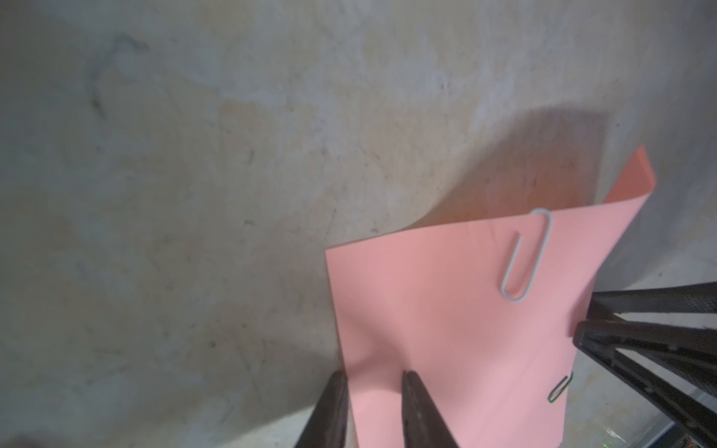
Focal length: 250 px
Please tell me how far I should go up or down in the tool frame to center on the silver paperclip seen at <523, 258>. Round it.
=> Move 0.03 meters up.
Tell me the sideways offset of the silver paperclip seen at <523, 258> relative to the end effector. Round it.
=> That's 0.06 meters to the right.
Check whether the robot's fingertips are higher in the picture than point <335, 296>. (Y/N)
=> N.
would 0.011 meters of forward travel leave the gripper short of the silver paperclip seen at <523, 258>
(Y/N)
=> Y
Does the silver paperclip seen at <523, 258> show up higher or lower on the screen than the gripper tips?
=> The silver paperclip seen at <523, 258> is higher in the picture.
